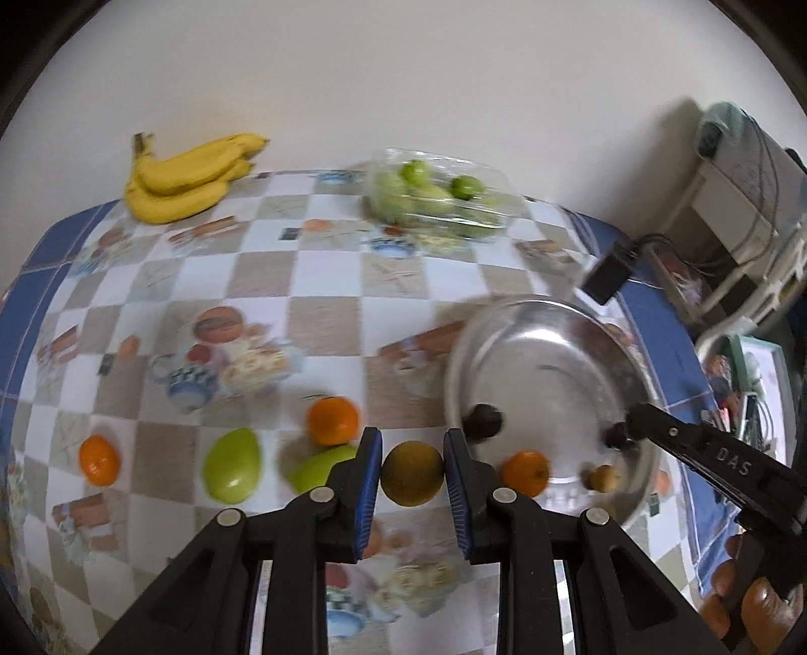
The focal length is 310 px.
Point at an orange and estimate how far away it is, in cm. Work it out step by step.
Location: (332, 421)
Endpoints: (332, 396), (332, 445)
Span in pixels = 445 - 396 = 49 px
Real span ≈ 3.2 cm
Depth = focal length * real span / span in pixels = 310 * 3.2 / 49 = 20.2 cm
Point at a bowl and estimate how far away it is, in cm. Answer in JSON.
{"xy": [536, 357], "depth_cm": 28.3}
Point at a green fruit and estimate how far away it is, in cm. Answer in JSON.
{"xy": [231, 469], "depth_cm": 15.7}
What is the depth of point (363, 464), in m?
0.090
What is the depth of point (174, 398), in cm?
19.7
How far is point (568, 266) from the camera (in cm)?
37.8
